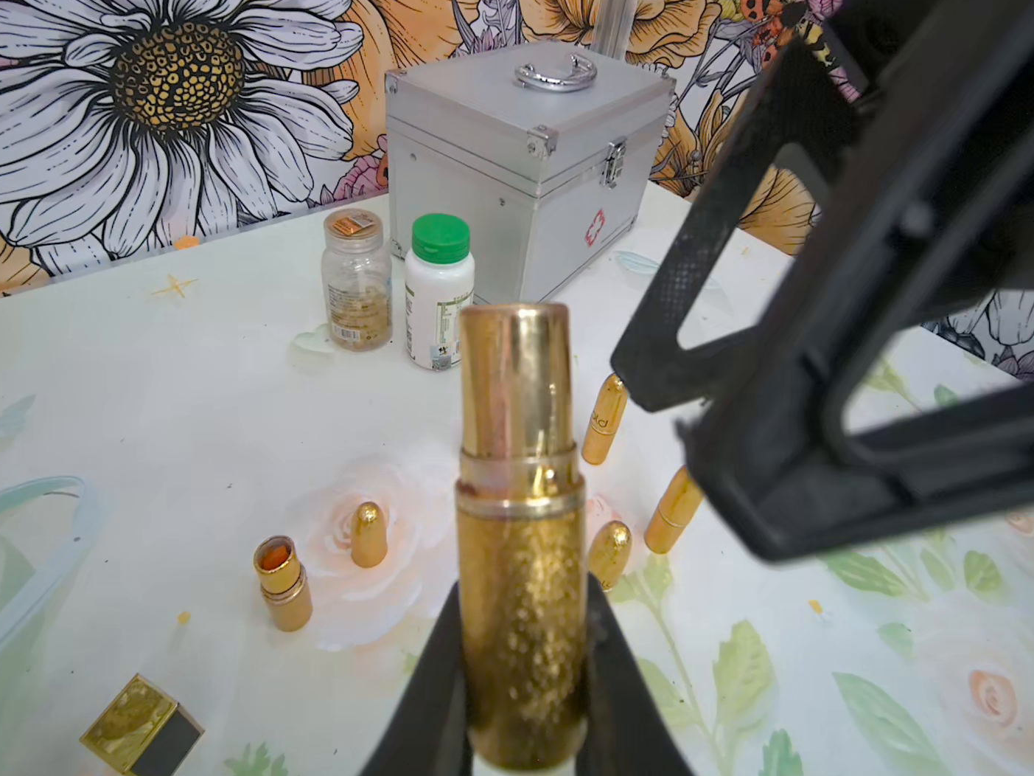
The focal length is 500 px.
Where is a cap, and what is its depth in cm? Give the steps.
Location: (438, 231)
Opposite edges: (412, 238), (469, 238)
Size in pixels = 469 - 412 = 57 px
Real size ≈ 3.8 cm
Distance from the camera = focal length × real size / size in pixels = 500 × 3.8 / 57 = 33.3 cm
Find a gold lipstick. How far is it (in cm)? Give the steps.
Location: (522, 485)
Opposite edges: (458, 539), (584, 535)
Size in pixels = √((584 - 458)² + (539 - 535)²) = 126 px
Real size ≈ 1.8 cm
Distance from the camera = focal length × real size / size in pixels = 500 × 1.8 / 126 = 7.1 cm
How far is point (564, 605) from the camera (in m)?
0.068
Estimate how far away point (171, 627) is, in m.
0.247
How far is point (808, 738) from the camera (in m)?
0.252
